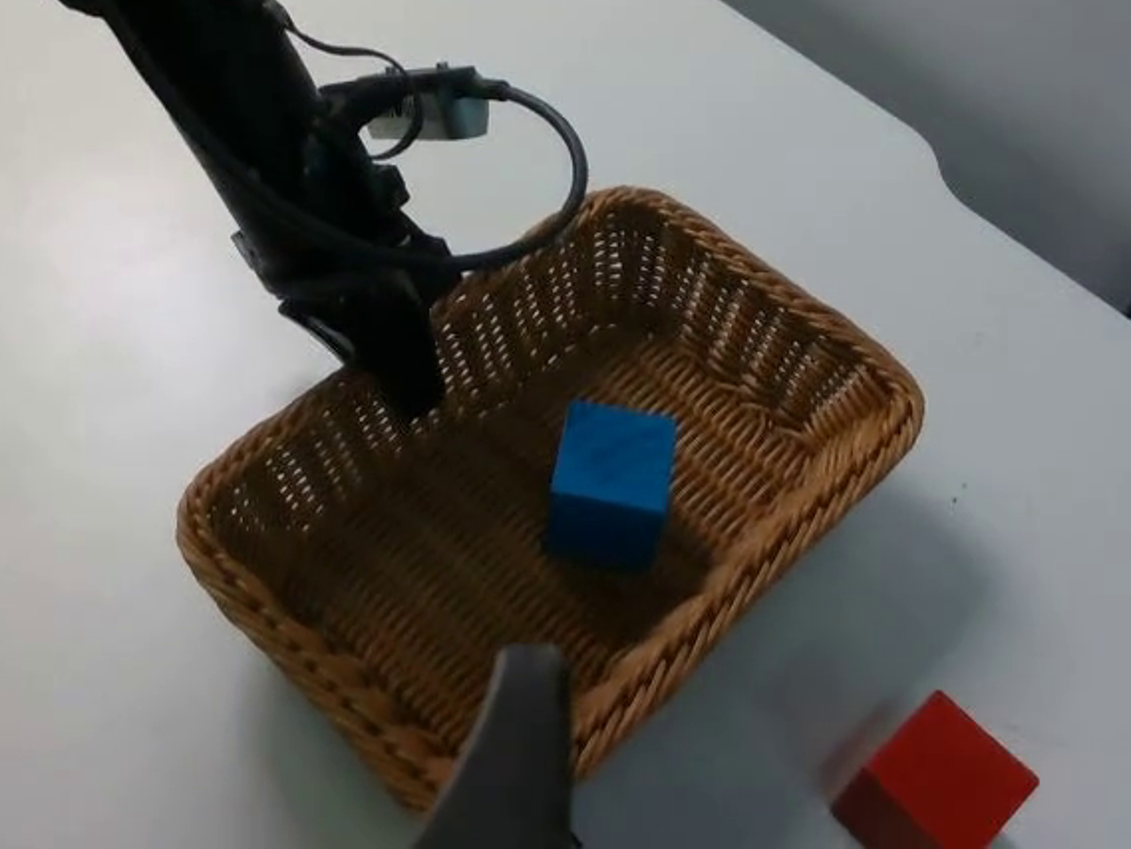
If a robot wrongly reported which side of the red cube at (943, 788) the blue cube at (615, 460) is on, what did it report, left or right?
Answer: right
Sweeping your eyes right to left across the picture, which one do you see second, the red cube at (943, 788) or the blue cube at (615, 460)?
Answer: the blue cube
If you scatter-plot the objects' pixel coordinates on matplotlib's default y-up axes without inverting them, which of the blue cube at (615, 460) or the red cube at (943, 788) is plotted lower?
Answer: the blue cube
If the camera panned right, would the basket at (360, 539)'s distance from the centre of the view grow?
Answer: yes
